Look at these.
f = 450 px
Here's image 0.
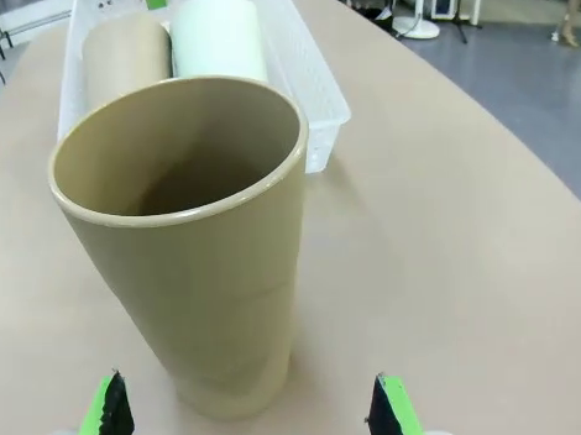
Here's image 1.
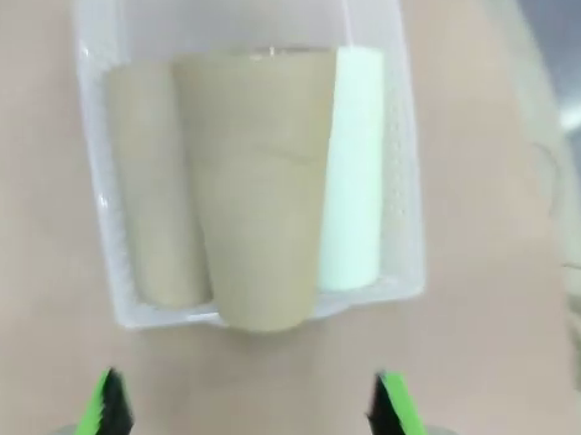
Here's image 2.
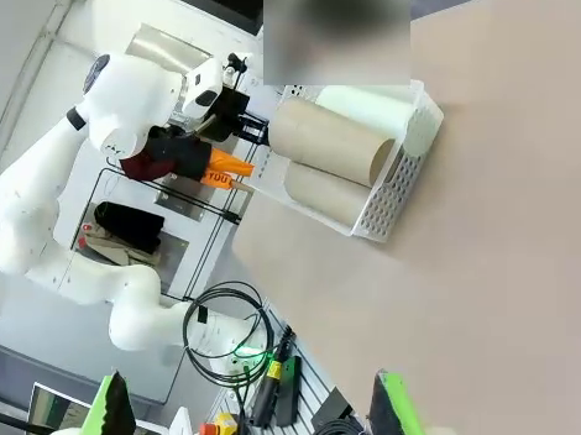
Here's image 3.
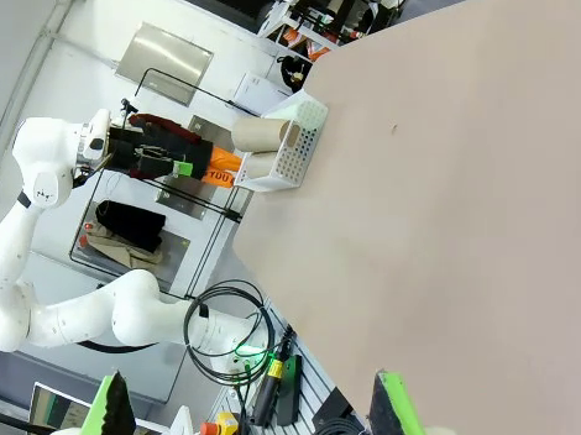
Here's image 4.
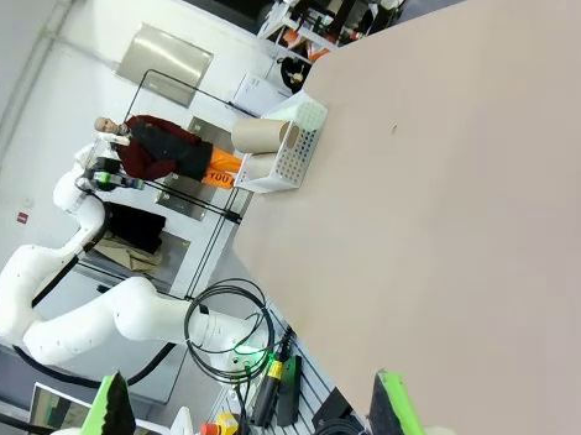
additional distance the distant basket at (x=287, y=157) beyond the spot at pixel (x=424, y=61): 263 millimetres
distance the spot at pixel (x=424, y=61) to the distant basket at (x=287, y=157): 365 millimetres
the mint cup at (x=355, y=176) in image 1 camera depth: 284 millimetres
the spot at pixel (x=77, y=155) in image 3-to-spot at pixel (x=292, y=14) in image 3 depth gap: 2173 millimetres
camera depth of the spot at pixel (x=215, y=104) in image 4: 4205 millimetres
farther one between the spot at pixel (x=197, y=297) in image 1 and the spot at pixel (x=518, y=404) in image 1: the spot at pixel (x=518, y=404) in image 1
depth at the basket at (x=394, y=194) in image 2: 559 millimetres
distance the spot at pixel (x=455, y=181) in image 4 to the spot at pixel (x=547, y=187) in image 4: 137 millimetres
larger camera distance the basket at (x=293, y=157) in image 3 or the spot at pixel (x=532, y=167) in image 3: the basket at (x=293, y=157) in image 3
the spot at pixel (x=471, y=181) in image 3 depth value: 477 millimetres
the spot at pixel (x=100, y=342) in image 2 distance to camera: 4226 millimetres
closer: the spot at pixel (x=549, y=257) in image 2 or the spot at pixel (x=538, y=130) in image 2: the spot at pixel (x=549, y=257) in image 2
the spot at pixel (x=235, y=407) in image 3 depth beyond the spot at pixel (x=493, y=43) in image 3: 570 millimetres
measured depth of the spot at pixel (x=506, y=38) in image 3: 499 millimetres
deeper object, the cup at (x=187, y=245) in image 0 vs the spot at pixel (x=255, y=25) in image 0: the spot at pixel (x=255, y=25) in image 0
